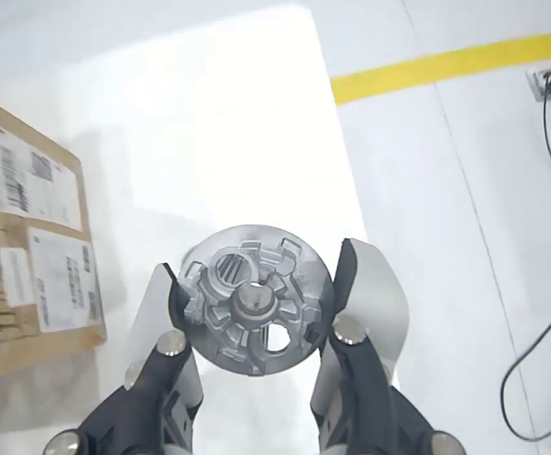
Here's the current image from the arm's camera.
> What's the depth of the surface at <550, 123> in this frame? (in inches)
39.3 inches or so.
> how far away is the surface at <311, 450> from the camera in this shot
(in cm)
The depth is 32.9 centimetres.
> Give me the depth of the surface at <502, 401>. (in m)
0.834 metres, roughly.
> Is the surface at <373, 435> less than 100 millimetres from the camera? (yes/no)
Yes
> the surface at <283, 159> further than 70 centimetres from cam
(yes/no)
No
